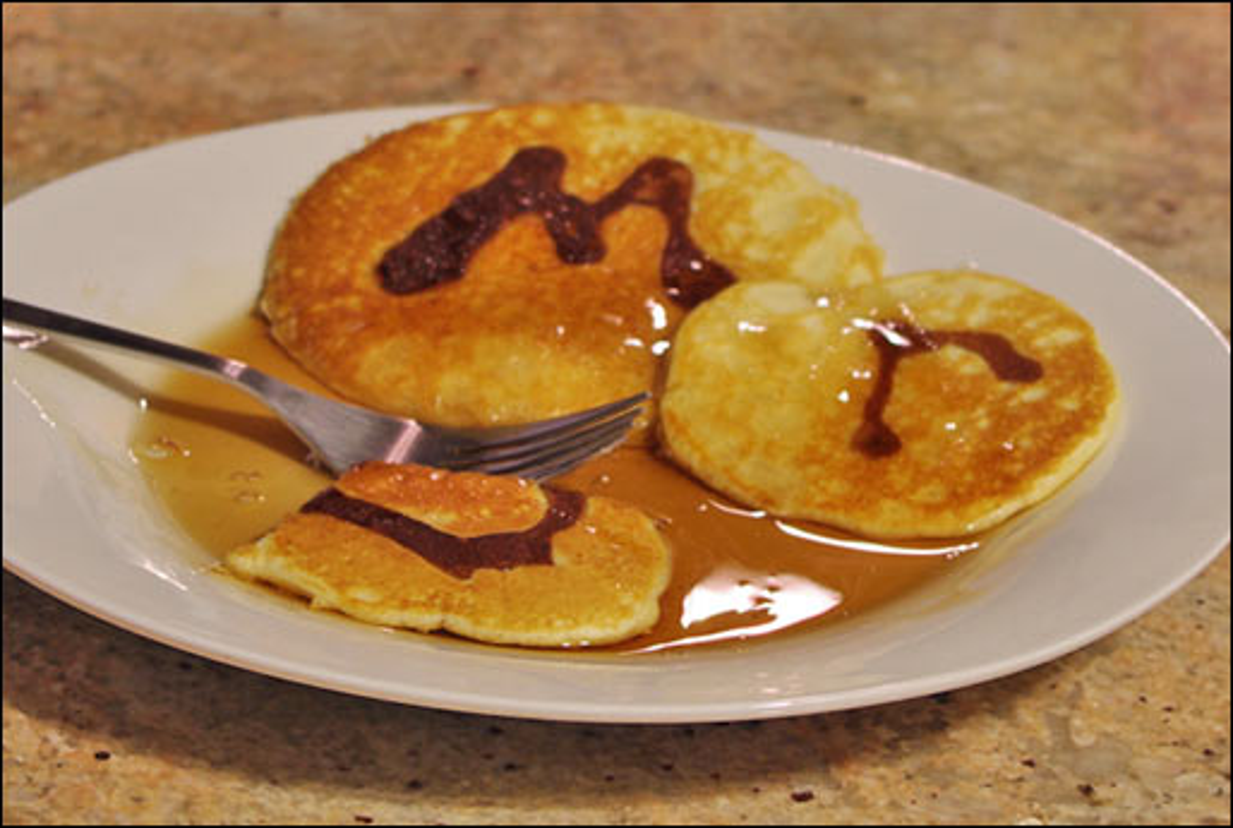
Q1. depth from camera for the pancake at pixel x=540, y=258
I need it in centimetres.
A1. 54.4

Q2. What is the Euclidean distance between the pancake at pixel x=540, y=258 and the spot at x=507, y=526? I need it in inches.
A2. 4.0

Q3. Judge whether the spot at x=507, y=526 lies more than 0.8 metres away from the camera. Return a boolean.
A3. false

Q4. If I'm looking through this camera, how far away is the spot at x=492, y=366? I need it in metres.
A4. 0.516

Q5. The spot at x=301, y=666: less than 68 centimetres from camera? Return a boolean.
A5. true

